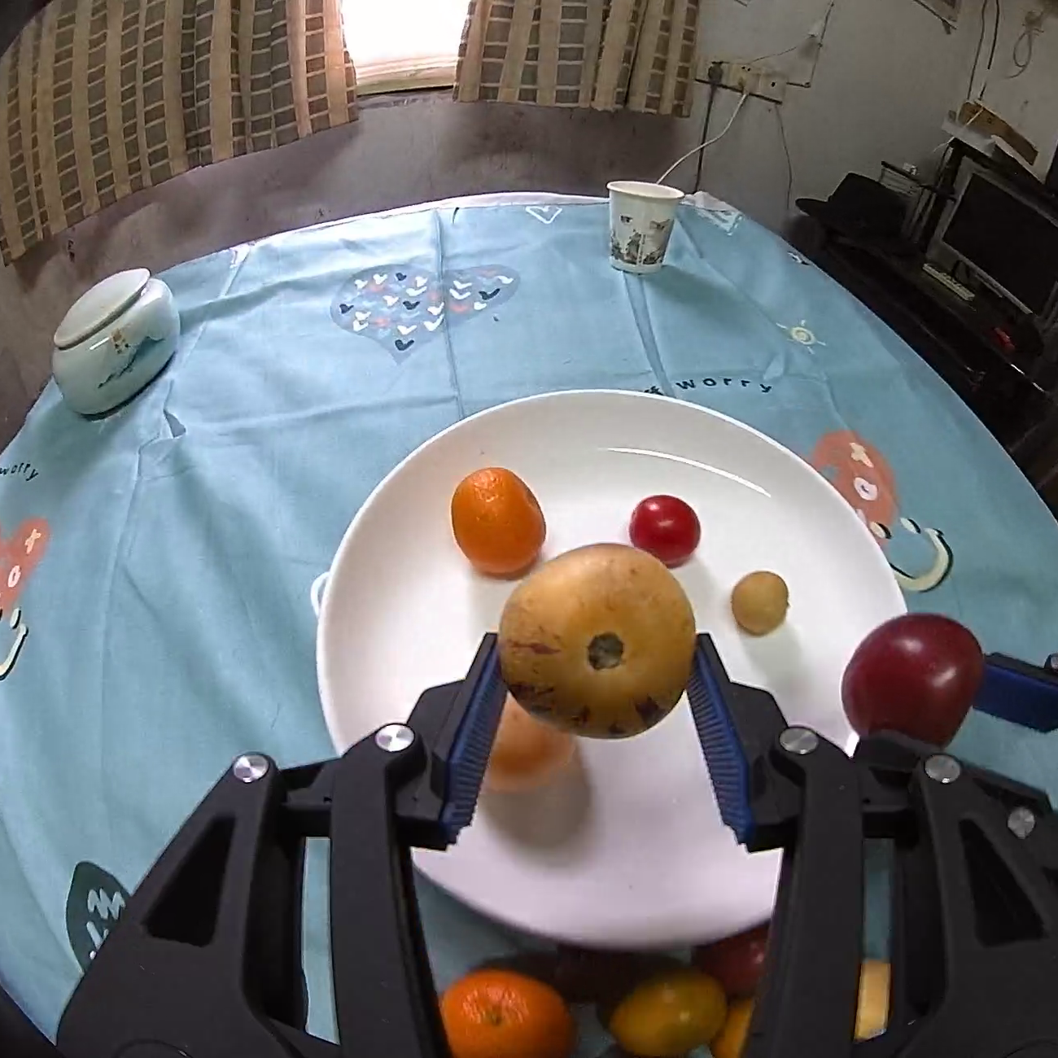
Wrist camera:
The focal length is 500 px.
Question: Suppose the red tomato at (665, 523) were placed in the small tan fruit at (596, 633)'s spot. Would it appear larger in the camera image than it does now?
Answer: yes

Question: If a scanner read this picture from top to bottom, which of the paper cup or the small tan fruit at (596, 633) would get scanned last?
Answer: the small tan fruit

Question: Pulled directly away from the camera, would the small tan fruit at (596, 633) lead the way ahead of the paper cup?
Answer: no

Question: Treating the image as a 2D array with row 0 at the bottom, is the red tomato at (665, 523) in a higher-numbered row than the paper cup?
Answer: no

